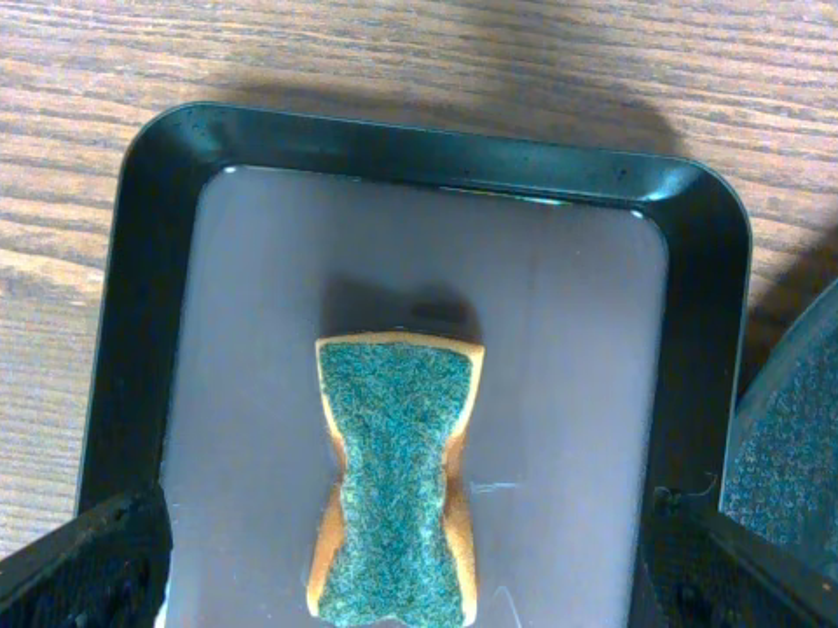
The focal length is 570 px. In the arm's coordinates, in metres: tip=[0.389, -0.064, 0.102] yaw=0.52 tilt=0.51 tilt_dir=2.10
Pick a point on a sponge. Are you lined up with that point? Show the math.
Sponge: at (393, 573)
Going straight down, the gripper lands at: (406, 439)
Offset right in the image ≈ -0.004 m
Offset up in the image ≈ -0.041 m
Image right, in the arm's axes = (cos(yaw), sin(yaw)) = (cos(0.52), sin(0.52)) = (0.868, 0.497)
Image up, in the arm's axes = (-sin(yaw), cos(yaw)) = (-0.497, 0.868)
Move = offset right * image right + offset up * image up = -0.004 * (0.868, 0.497) + (-0.041) * (-0.497, 0.868) = (0.017, -0.038) m
New position = tip + move = (0.389, -0.064) + (0.017, -0.038) = (0.406, -0.102) m
Length of the move = sqrt(0.017^2 + (-0.038)^2) = 0.042 m
Lined up (within 0.02 m)? 0.042 >= 0.02, so no
